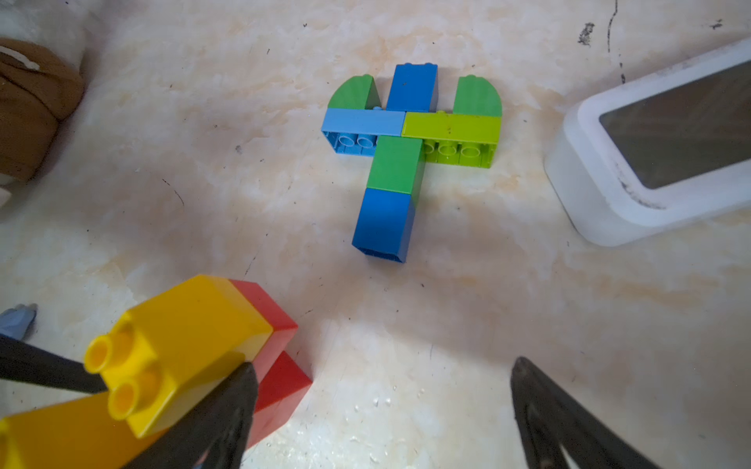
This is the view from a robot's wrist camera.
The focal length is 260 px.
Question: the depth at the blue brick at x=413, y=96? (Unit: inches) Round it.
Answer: The blue brick at x=413, y=96 lies at roughly 7 inches from the camera.

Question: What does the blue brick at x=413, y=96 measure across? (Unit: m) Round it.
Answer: A gripper closing on the blue brick at x=413, y=96 needs an opening of about 0.03 meters.

